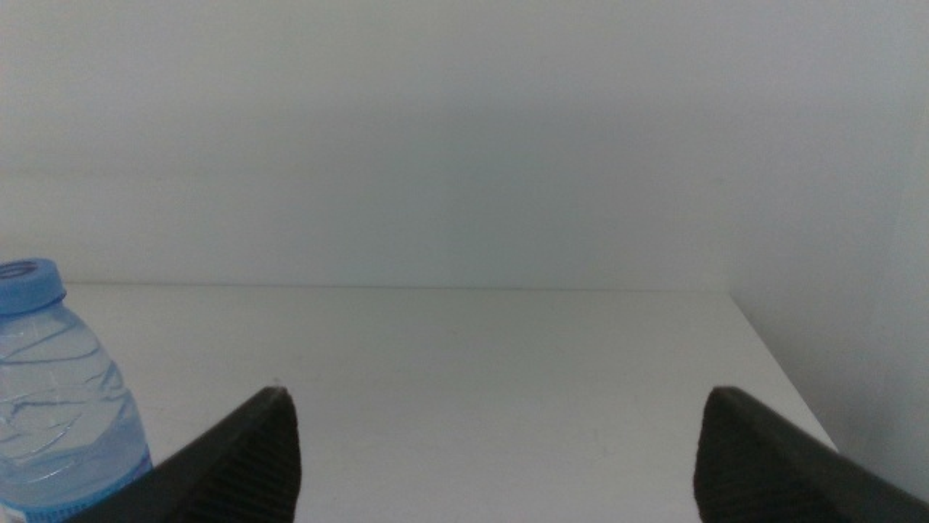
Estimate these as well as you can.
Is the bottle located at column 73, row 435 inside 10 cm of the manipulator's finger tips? No
